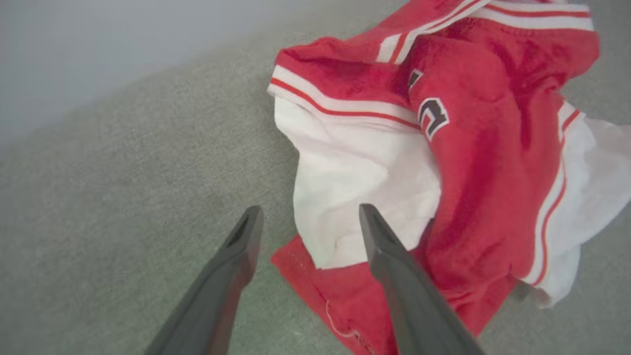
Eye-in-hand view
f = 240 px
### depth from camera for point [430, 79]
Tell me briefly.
Relative to the camera, point [430, 79] sits at a depth of 6.0 in.

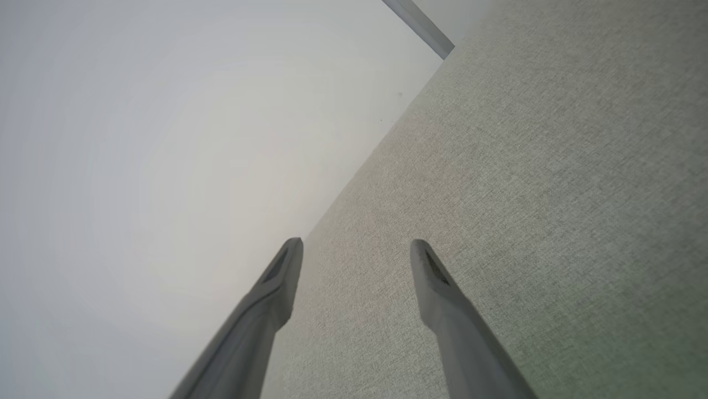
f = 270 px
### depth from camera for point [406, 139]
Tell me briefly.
Relative to the camera, point [406, 139] sits at a depth of 12.6 in.

